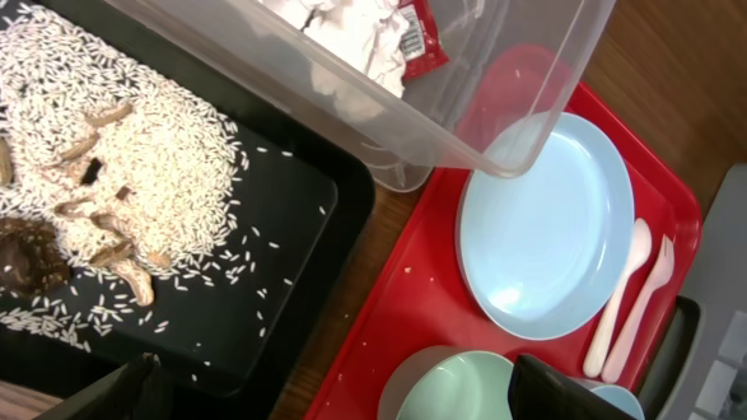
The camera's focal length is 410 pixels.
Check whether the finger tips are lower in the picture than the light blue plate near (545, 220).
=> yes
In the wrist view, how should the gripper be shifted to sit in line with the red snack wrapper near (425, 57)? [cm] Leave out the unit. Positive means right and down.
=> [5.9, -5.4]
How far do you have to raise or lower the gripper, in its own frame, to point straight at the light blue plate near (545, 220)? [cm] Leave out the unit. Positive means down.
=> 7.5
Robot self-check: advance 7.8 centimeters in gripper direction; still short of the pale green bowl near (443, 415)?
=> yes
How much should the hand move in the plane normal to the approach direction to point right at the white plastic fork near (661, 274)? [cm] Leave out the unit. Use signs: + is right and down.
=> [31.4, 14.3]
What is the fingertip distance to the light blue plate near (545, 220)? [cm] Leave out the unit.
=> 31.4
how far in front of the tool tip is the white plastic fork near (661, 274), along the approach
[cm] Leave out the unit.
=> 27.2
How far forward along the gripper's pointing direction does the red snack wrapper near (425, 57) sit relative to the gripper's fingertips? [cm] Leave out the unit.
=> 24.3
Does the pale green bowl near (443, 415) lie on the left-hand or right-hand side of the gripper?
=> right
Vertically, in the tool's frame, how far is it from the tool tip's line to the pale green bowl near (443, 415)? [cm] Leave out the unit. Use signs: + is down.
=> 20.9
